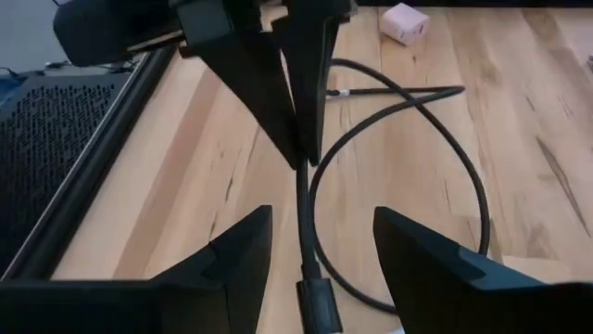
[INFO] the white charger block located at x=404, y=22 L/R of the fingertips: Right.
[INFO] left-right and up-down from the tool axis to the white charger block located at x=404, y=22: Right 116 mm; up 99 mm.
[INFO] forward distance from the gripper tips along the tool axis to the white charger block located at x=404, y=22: 302 mm.
